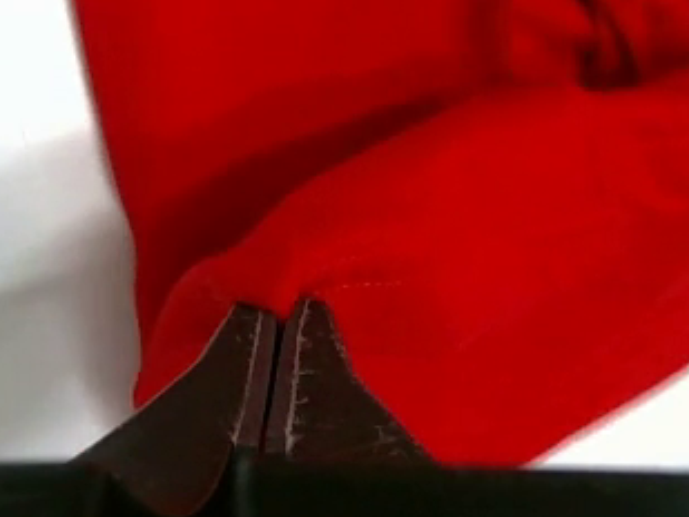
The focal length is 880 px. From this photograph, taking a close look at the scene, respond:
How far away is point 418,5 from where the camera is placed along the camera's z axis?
0.23 meters

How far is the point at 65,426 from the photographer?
0.667 ft

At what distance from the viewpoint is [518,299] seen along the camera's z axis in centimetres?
26.2

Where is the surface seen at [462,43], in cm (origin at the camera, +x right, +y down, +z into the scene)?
(3.2, -5.9, 24.0)

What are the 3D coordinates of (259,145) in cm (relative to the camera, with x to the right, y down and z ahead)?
(-2.1, -2.8, 21.2)

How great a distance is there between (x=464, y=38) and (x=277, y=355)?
0.494ft

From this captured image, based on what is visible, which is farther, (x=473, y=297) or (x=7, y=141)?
(x=473, y=297)

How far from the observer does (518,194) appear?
0.792ft

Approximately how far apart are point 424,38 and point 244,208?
67 millimetres

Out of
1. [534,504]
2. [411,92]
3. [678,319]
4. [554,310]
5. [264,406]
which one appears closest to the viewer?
[534,504]

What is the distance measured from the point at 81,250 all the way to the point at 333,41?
79 millimetres

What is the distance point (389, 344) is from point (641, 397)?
0.16m

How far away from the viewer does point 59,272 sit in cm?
19.1

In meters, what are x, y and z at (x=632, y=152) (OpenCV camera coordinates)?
(0.084, -0.031, 0.256)

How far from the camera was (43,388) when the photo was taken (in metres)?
0.20

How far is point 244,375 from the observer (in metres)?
0.11

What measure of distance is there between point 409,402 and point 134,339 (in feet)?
0.30

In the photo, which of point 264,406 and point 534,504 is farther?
point 264,406

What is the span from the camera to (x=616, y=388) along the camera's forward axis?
1.069 ft

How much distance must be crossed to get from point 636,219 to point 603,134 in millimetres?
34

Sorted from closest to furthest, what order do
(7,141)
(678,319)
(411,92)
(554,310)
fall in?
(7,141)
(411,92)
(554,310)
(678,319)

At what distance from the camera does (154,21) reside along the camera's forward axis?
0.18 meters

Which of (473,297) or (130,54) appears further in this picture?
(473,297)
